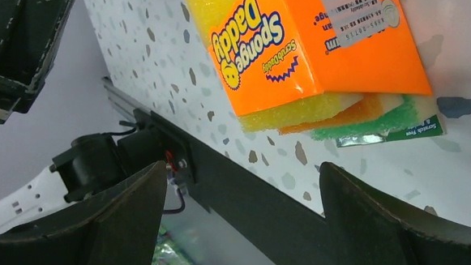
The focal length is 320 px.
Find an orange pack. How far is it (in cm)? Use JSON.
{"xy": [317, 25], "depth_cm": 11.9}
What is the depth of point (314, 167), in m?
0.248
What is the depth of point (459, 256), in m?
0.052
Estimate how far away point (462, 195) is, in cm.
16.1
